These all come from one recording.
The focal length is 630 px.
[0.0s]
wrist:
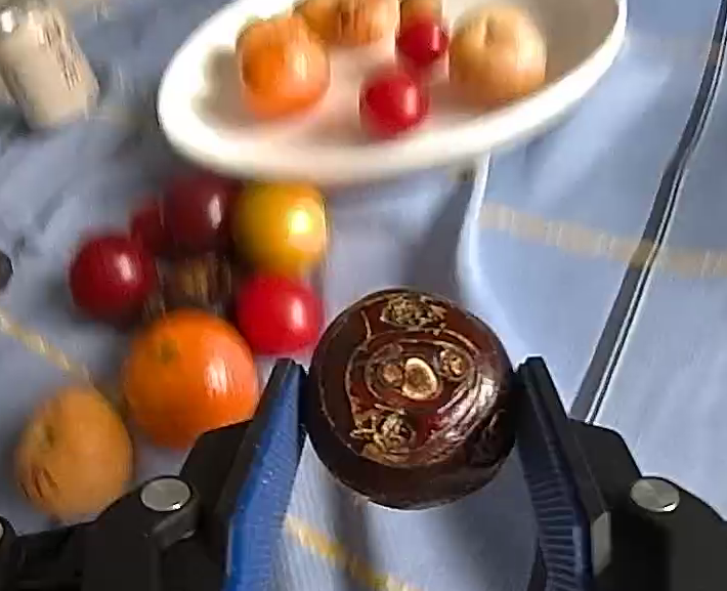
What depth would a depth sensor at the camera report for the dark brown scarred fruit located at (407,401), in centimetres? about 10.6 cm
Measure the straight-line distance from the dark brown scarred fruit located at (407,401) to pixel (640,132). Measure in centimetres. about 20.9 cm
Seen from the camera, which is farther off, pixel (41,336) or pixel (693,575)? pixel (41,336)
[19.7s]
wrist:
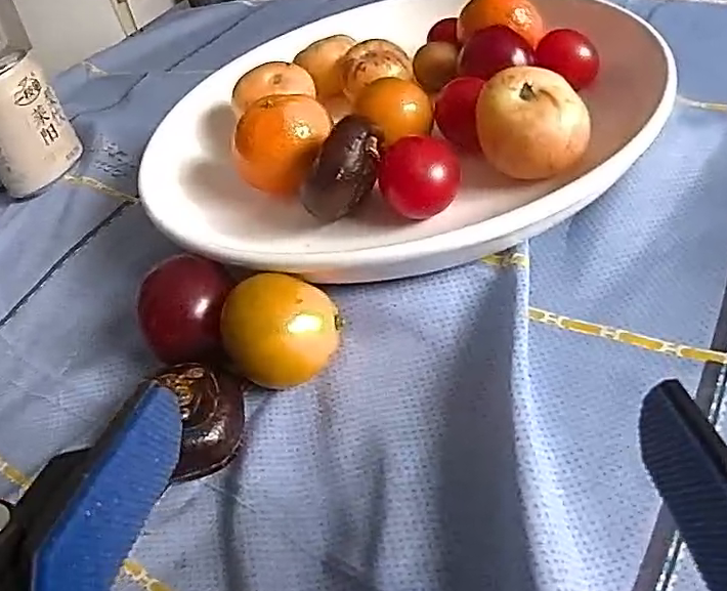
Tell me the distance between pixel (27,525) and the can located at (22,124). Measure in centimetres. about 36.3 cm
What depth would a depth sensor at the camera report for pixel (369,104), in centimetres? about 25.8 cm
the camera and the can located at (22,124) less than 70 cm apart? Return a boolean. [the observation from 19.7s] true
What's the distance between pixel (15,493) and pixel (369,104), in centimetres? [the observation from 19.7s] about 21.4 cm
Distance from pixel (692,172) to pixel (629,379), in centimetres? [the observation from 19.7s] about 11.2 cm
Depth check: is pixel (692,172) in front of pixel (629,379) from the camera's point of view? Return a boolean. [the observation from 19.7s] false
